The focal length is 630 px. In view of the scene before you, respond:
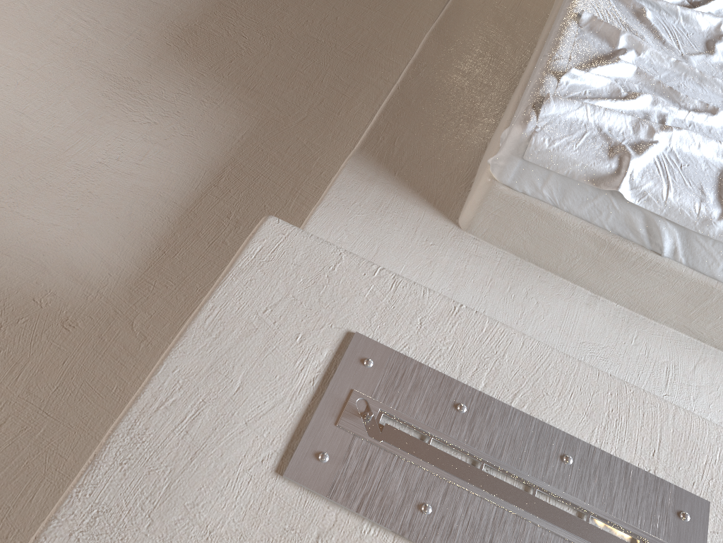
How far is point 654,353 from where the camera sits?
1760 millimetres

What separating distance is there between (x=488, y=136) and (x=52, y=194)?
1.41 m

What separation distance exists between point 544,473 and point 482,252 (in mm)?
852

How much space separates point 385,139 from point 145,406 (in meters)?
1.26

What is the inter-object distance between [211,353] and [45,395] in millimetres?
736

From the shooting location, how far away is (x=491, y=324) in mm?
1261

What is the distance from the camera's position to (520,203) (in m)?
1.70

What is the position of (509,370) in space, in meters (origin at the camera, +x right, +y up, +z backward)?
(0.29, -0.19, -1.21)

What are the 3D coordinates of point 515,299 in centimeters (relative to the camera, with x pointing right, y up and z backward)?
(44, -8, -178)

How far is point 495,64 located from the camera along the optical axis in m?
2.36

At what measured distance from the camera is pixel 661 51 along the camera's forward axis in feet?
5.84

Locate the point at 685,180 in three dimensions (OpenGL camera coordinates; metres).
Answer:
(0.80, 0.22, -1.54)

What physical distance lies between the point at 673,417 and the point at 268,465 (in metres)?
0.79

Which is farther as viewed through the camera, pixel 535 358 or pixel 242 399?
pixel 535 358

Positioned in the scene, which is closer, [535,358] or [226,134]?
[535,358]

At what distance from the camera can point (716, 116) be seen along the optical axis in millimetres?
1673

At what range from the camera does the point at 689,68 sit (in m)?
1.77

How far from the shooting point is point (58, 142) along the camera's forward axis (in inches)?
79.9

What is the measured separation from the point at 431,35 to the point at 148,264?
4.43 feet

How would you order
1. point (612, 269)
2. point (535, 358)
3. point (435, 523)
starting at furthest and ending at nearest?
point (612, 269) > point (535, 358) > point (435, 523)

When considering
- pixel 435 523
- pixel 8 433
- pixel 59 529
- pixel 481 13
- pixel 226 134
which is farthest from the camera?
pixel 481 13

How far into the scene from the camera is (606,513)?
3.53ft

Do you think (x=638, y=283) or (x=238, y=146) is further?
(x=238, y=146)
